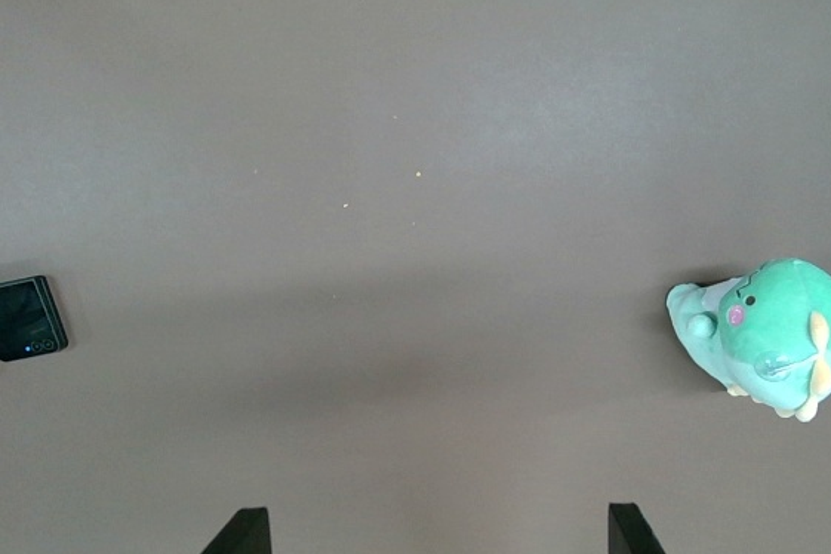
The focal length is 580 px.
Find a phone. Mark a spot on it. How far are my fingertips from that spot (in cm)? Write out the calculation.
Where the fingertips would meet: at (439, 516), depth ≈ 16.4 cm
Phone: at (31, 326), depth ≈ 60.9 cm
Ahead = object depth - fingertip depth = 60.9 - 16.4 = 44.5 cm
Right of the fingertips ≈ -46.8 cm
Down from the fingertips ≈ -3.9 cm
Distance = √(ahead² + right² + down²) = √(44.5² + (-46.8)² + (-3.9)²) = 64.7 cm
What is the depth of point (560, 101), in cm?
56.9
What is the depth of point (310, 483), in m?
0.66
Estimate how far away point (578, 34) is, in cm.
55.6
